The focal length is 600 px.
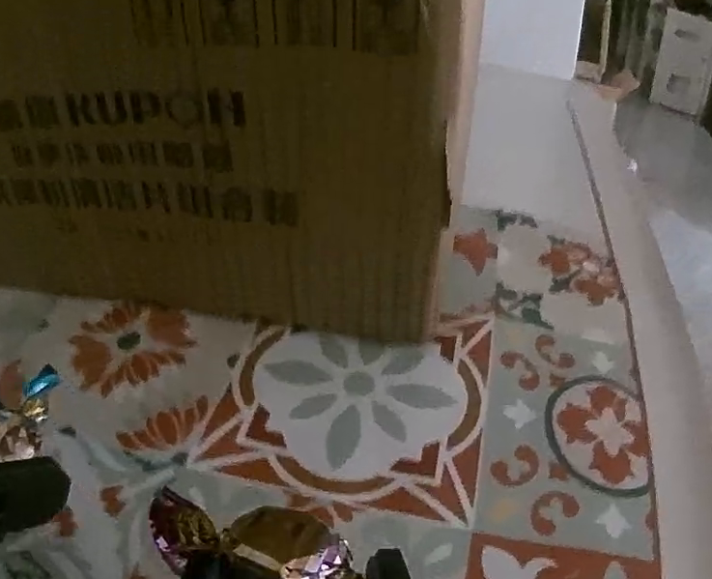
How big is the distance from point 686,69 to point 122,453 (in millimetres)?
3518

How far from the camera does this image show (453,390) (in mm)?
206

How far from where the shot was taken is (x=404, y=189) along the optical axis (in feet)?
0.58

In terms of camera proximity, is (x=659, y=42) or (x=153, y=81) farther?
(x=659, y=42)

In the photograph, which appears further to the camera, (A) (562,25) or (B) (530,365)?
(A) (562,25)

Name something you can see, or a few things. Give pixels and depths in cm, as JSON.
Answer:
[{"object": "purple candy", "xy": [286, 563], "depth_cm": 10.3}]

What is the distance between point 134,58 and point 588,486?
19.4cm

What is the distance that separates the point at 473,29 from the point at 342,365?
0.407 feet

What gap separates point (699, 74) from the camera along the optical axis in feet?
9.15

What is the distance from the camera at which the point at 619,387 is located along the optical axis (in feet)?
0.69

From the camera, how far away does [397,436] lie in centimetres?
18.8

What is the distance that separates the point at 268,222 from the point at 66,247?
91 millimetres

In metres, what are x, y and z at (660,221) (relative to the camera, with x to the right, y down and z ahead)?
(1.044, -0.272, 1.865)

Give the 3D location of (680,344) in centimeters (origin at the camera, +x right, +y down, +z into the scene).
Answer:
(14.1, 1.7, 23.0)

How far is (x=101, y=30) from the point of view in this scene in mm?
158

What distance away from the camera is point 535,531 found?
0.529 feet

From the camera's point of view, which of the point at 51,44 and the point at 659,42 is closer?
the point at 51,44

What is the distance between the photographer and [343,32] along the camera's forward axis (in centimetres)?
14.9
